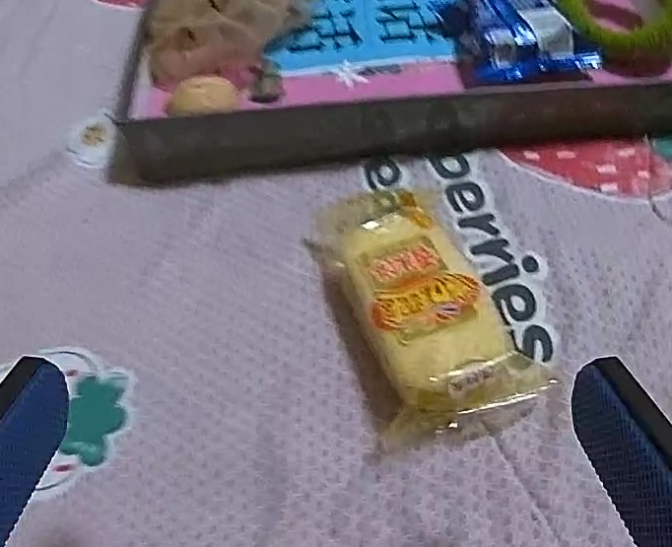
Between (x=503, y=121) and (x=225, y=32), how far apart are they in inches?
5.72

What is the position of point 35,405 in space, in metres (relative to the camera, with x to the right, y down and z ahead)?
(-0.055, 0.026, 0.102)

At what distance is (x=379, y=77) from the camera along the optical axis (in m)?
0.295

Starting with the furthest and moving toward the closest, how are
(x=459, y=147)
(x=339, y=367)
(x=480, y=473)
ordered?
1. (x=459, y=147)
2. (x=339, y=367)
3. (x=480, y=473)

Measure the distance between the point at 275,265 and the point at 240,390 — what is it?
56mm

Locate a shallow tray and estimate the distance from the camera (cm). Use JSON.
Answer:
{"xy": [423, 120], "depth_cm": 25.9}

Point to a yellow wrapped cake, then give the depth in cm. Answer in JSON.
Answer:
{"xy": [423, 299], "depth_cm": 19.6}

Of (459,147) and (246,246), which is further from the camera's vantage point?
(459,147)

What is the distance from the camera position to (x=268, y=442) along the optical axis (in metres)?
0.197

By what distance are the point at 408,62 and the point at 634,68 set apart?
12.4 centimetres

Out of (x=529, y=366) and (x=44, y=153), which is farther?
(x=44, y=153)

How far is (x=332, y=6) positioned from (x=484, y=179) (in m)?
0.151

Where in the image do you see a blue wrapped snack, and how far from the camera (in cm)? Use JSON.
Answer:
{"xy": [517, 29], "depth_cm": 27.2}

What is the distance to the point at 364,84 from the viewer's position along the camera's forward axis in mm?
293

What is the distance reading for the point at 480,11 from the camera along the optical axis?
0.927 ft

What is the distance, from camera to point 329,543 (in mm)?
175

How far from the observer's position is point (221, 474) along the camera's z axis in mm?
190

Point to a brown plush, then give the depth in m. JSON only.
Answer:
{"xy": [226, 4], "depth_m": 0.288}

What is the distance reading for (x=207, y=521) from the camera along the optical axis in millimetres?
181

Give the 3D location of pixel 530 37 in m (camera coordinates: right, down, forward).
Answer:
(0.095, -0.111, 0.268)

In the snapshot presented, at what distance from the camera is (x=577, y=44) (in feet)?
0.899

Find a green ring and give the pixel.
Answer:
[626, 4]
